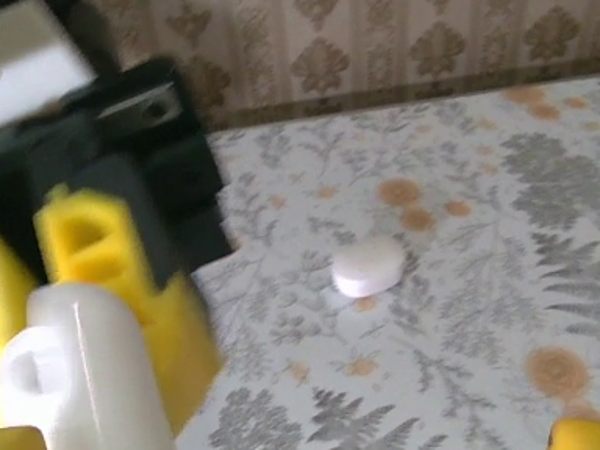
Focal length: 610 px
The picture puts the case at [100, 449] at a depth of four inches.
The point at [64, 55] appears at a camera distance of six inches.
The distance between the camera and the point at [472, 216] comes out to twenty-one inches.
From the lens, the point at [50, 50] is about six inches away.
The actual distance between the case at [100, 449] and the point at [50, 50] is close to four inches.
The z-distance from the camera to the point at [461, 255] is twenty inches.
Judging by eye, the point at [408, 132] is twenty-five inches from the camera.
